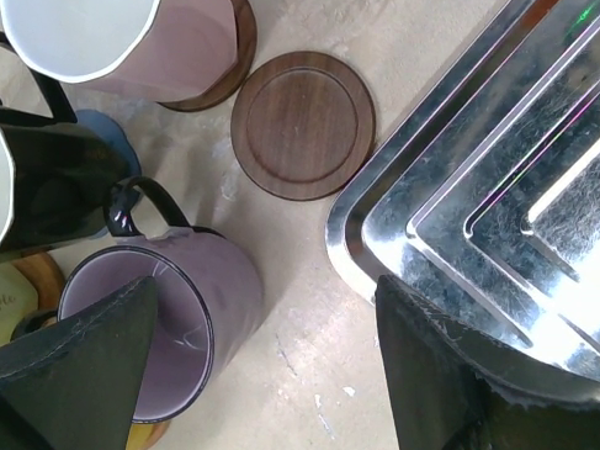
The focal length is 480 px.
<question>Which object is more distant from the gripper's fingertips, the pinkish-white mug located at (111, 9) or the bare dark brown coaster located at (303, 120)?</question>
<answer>The pinkish-white mug.</answer>
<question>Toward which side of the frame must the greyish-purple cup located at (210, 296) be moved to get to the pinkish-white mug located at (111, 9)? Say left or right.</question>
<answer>Left.</answer>
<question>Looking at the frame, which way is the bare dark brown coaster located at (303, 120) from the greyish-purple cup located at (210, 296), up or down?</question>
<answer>Up.</answer>
